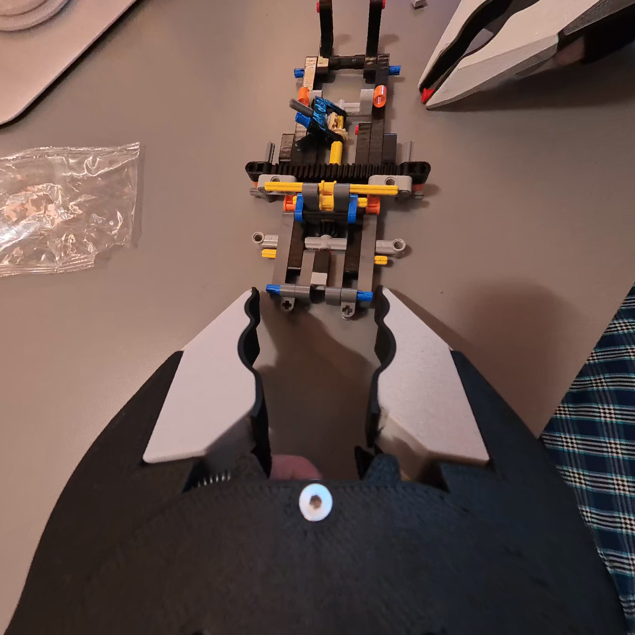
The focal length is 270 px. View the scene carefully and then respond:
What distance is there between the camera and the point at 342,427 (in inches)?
5.48

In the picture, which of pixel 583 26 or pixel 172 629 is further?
pixel 583 26

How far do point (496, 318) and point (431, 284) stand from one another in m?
0.039

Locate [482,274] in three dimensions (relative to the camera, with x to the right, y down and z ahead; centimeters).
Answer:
(9.4, -2.5, 15.2)

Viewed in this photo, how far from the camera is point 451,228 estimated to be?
160mm

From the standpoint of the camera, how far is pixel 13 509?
139 mm

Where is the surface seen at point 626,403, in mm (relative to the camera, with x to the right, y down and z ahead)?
(186, 52, 160)

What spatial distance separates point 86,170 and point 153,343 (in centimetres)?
13.6

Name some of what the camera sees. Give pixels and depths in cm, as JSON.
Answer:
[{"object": "toothed black rack", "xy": [338, 169], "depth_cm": 15.3}, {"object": "yellow axle", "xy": [329, 188], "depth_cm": 14.2}]

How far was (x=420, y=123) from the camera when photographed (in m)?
0.176

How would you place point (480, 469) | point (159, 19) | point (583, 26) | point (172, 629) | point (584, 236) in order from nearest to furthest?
point (172, 629) → point (480, 469) → point (583, 26) → point (584, 236) → point (159, 19)

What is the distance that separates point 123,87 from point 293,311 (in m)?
0.217

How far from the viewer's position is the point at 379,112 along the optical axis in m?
0.170

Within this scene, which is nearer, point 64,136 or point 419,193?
point 419,193

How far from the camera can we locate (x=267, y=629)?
0.036 metres

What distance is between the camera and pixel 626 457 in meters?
0.156

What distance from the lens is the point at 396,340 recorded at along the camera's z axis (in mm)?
95

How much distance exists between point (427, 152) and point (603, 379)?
0.184 metres
